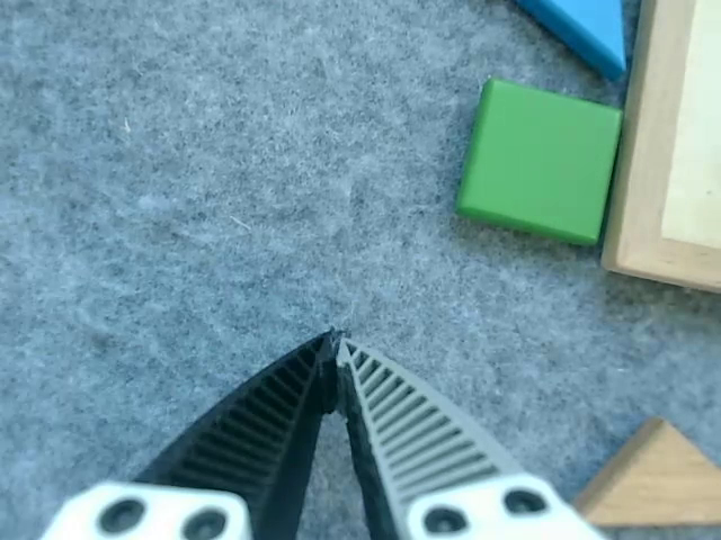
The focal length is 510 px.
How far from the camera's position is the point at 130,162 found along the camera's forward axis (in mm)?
136

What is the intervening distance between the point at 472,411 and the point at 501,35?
0.100 m

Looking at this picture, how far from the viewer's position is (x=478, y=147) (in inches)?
4.95

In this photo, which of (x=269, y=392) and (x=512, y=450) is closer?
(x=269, y=392)

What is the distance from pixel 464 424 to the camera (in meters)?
0.090

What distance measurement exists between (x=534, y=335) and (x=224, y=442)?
8.2 centimetres

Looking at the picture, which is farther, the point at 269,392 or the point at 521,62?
the point at 521,62

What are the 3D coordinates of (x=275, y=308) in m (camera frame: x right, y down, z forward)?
(-0.022, 0.010, 0.133)

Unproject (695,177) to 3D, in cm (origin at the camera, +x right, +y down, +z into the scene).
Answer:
(8.5, -2.4, 13.0)

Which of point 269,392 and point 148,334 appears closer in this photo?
point 269,392

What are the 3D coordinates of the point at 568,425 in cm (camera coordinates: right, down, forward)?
(5.3, 3.9, 13.0)

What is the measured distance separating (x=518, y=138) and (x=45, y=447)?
14.3cm

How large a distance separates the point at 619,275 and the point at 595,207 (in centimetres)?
2.1

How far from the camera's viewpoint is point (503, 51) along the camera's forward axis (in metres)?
0.138

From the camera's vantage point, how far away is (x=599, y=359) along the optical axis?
131 mm

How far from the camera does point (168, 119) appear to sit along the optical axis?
0.137 m

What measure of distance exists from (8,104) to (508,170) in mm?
134

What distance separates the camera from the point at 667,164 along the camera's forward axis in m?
0.126

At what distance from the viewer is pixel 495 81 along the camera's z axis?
0.127 m

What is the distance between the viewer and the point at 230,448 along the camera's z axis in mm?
89

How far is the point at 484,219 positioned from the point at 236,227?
6.5 centimetres
